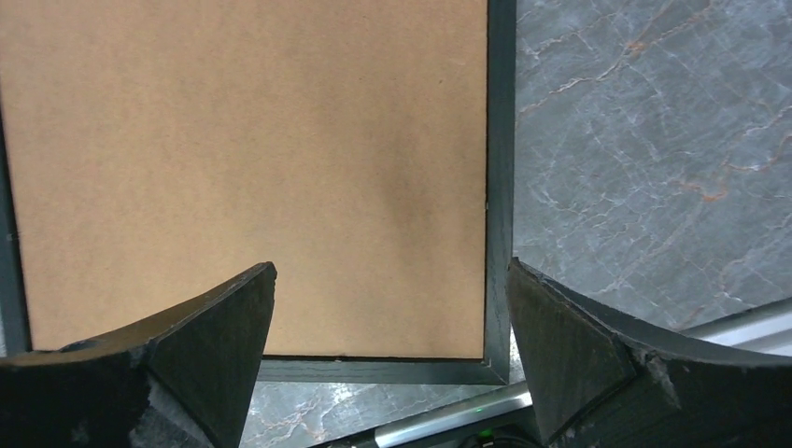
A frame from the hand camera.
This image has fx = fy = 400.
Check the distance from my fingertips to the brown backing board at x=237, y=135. The Euclidean distance from the gripper fingertips to the brown backing board at x=237, y=135 is 16.2cm.
